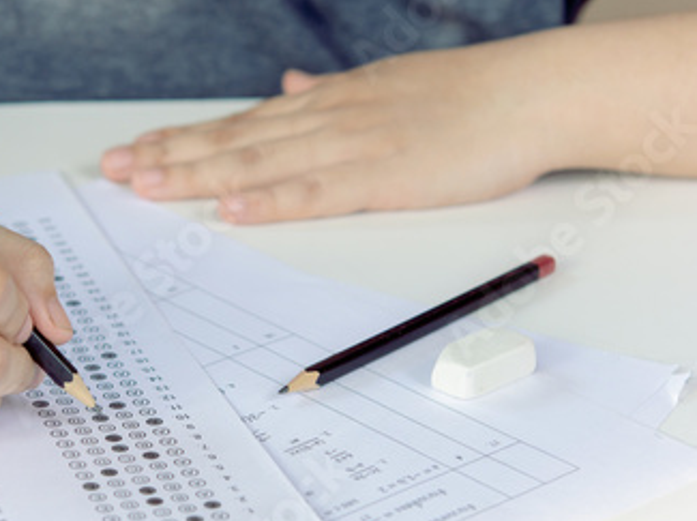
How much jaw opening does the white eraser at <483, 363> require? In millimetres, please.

19 millimeters.

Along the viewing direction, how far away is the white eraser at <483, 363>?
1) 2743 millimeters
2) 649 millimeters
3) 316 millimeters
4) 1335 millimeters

2

